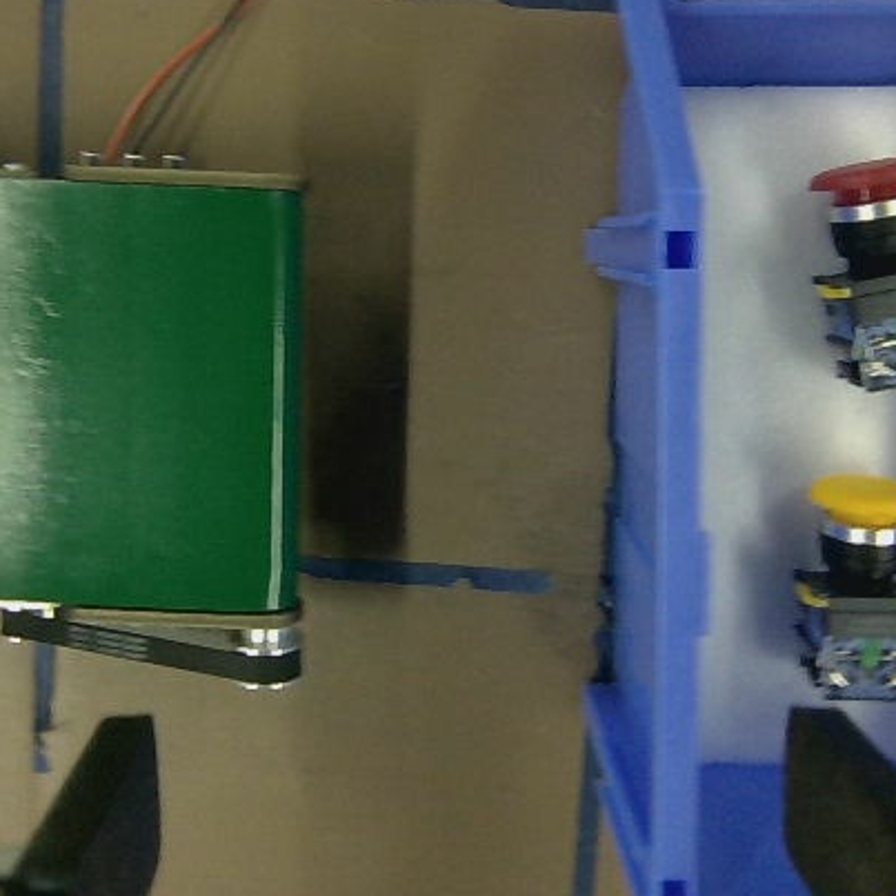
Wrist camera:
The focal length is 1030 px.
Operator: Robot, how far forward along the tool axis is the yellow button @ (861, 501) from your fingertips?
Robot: ~23.8 cm
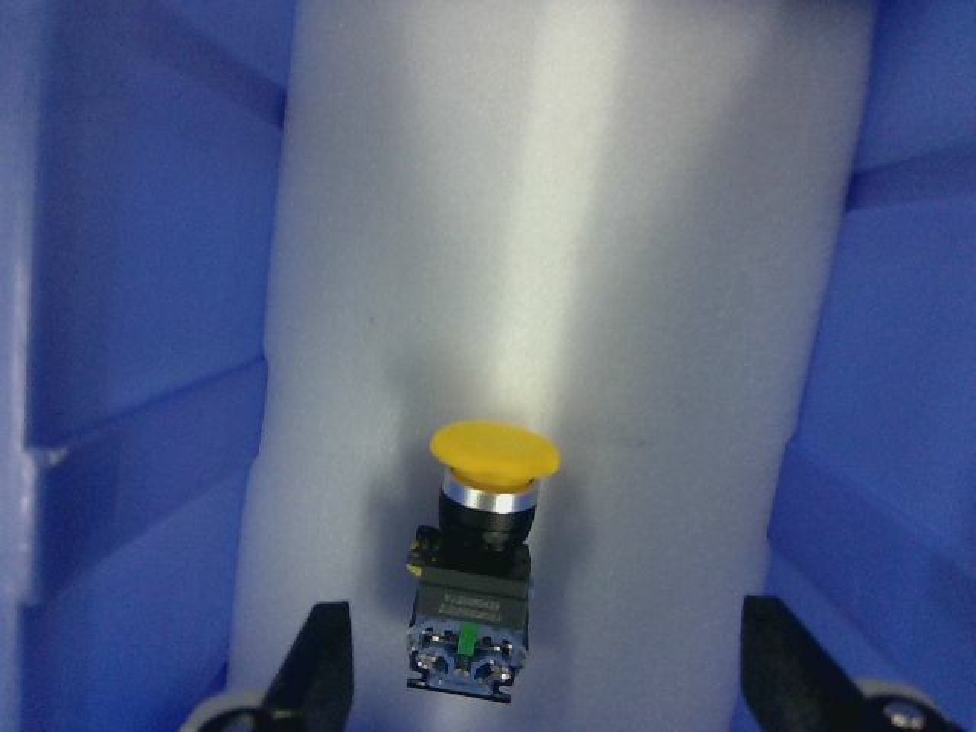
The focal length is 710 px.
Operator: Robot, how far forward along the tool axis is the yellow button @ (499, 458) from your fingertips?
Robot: ~6.1 cm
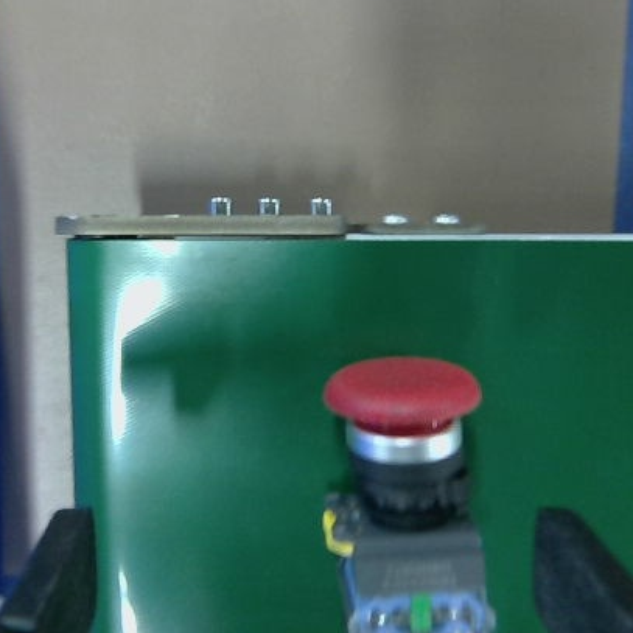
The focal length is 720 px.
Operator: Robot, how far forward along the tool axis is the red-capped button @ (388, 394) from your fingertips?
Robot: ~4.1 cm
